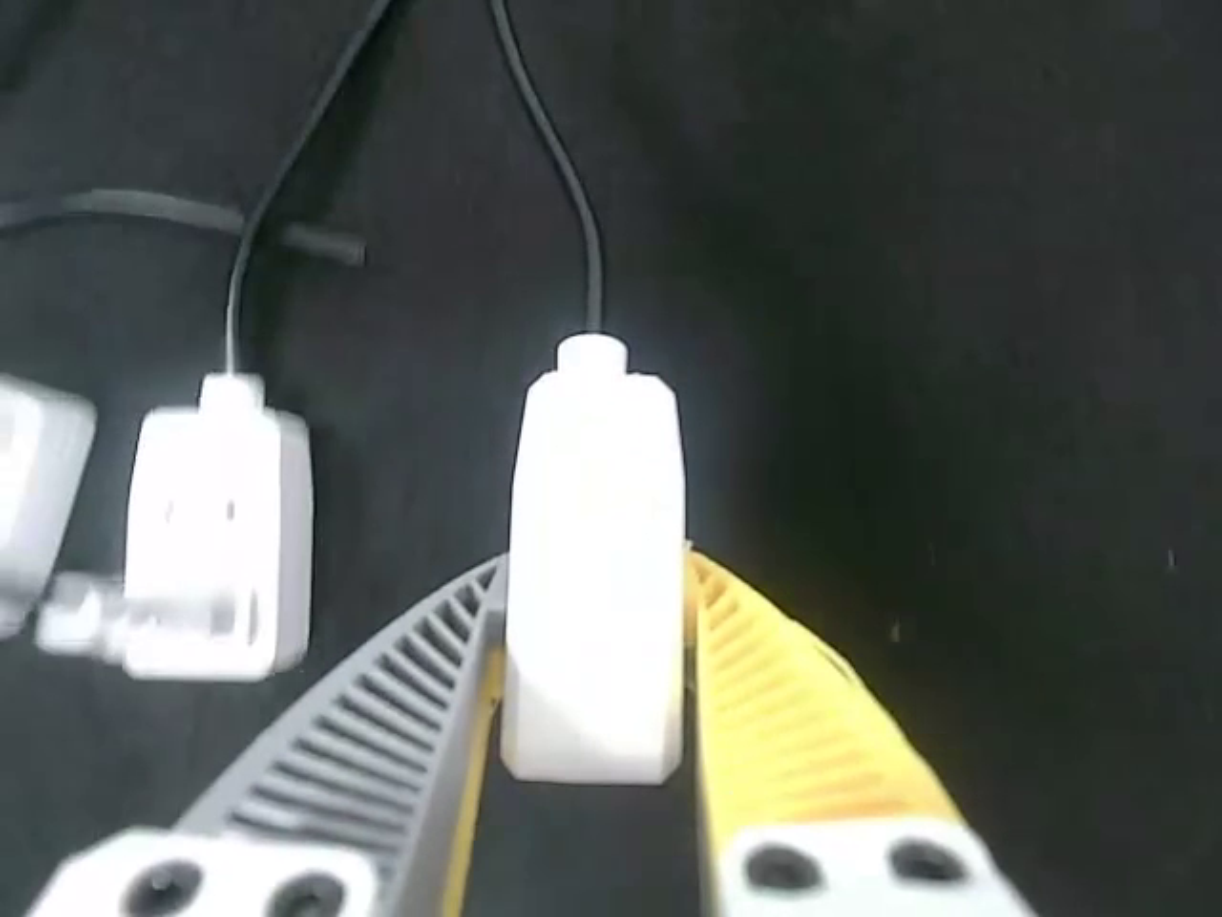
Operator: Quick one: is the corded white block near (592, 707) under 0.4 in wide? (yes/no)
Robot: no
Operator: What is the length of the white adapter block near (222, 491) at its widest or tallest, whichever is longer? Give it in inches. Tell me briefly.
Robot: around 2 in
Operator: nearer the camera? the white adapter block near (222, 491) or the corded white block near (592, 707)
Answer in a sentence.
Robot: The corded white block sits closer.
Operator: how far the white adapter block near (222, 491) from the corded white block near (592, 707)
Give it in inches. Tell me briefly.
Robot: Best guess: 4 in.
